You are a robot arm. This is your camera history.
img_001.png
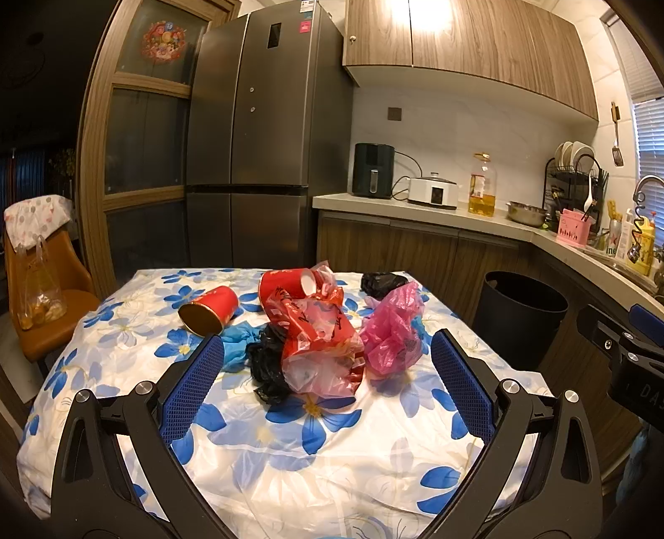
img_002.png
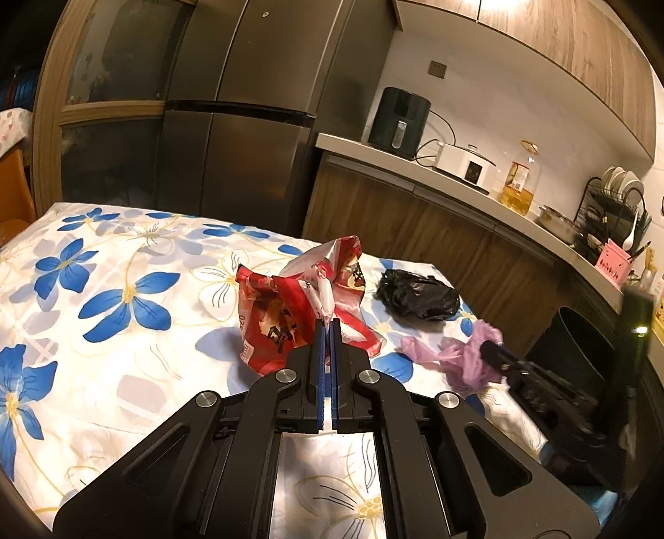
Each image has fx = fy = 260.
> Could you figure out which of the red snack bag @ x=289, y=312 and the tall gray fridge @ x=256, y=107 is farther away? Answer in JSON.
{"answer": "tall gray fridge"}
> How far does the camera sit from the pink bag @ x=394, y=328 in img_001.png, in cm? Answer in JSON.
{"answer_cm": 28.3}
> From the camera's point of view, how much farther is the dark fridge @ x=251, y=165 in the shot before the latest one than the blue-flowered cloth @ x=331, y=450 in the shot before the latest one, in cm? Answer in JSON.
{"answer_cm": 78.5}
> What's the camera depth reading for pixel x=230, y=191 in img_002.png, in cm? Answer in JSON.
{"answer_cm": 79.0}
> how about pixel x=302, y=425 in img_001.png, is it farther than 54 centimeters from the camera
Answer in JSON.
{"answer": false}
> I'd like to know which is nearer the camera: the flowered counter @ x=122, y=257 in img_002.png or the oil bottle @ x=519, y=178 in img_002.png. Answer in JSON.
{"answer": "flowered counter"}
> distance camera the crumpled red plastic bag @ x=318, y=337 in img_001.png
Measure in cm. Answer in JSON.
{"answer_cm": 24.5}
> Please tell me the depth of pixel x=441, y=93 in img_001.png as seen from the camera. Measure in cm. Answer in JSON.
{"answer_cm": 119.0}
